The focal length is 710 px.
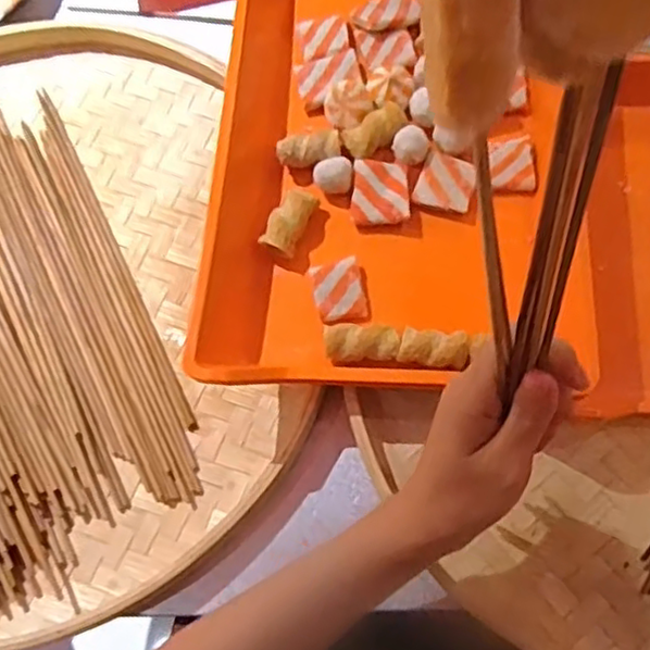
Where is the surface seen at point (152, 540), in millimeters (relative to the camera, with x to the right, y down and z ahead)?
(-115, 150, 505)

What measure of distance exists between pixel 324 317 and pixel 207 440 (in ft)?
0.410

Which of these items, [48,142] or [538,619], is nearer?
[538,619]

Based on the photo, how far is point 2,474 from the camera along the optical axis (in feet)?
1.696

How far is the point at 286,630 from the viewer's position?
15.28 inches

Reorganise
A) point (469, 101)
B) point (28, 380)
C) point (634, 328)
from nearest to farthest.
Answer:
point (469, 101), point (634, 328), point (28, 380)

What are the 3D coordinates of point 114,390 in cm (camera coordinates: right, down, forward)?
(-15.0, 4.9, 54.3)

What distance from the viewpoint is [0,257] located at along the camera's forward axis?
0.598 meters

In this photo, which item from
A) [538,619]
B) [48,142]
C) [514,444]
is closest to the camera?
[514,444]

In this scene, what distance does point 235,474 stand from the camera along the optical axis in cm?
51.0

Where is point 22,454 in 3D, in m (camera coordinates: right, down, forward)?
(-0.207, 0.092, 0.525)

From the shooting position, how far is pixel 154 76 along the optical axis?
0.652m

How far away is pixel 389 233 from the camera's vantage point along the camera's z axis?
522 mm

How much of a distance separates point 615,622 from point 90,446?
0.380 m

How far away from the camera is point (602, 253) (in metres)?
0.519

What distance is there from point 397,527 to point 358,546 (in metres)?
0.026

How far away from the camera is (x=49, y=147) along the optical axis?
0.637m

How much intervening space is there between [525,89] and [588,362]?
0.242 metres

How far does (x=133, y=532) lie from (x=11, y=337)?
7.06 inches

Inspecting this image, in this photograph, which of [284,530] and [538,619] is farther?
[284,530]

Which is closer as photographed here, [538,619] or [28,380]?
[538,619]

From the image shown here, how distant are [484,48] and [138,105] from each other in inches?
21.68

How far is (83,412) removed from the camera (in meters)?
0.539
